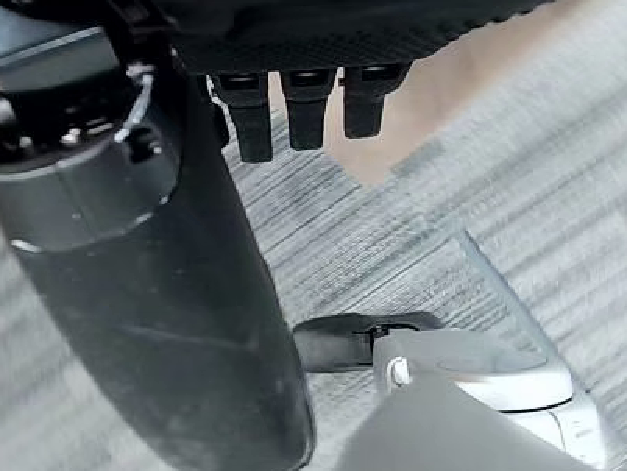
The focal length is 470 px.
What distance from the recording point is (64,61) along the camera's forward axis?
2.36 inches

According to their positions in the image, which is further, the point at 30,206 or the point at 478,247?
the point at 478,247

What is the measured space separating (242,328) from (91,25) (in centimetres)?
6.0

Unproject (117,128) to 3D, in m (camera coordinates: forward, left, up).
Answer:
(0.064, 0.028, 0.015)

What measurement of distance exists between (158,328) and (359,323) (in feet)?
1.690

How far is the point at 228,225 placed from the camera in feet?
0.276

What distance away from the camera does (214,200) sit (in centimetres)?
8.0

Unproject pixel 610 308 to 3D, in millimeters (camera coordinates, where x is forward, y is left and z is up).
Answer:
(606, -341, -81)

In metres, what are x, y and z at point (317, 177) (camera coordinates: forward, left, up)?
(0.586, -0.003, 0.073)

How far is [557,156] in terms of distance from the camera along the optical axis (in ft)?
1.974

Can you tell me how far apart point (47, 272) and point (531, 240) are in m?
0.605

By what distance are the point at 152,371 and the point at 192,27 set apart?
65 mm

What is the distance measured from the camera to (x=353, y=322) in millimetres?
587

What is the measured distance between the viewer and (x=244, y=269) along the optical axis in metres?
0.090

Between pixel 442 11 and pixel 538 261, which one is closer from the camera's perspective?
pixel 442 11

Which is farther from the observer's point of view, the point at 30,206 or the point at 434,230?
the point at 434,230

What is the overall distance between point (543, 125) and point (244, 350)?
0.601 metres

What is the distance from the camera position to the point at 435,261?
595mm

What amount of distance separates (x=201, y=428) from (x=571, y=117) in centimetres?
62.4

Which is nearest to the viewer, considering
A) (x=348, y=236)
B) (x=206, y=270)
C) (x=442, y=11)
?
(x=442, y=11)

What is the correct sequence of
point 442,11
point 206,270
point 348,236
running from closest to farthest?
point 442,11 → point 206,270 → point 348,236

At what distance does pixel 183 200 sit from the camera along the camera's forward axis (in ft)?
0.242

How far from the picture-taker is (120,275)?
7.5 centimetres
